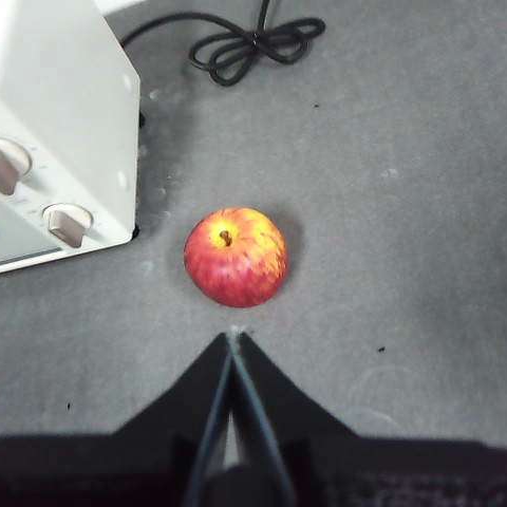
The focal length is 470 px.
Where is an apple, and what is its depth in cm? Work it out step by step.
Position in the image: (236, 257)
Edges: (208, 216), (266, 299)
Apparent span = sqrt((266 - 208)^2 + (299 - 216)^2) = 101 px
Physical span ≈ 7.6 cm
Depth = focal length * physical span / apparent span = 470 * 7.6 / 101 = 35.4 cm
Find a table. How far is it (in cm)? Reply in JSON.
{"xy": [437, 211], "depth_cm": 37.8}
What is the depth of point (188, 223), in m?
0.443
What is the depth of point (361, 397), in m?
0.328
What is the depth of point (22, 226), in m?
0.385
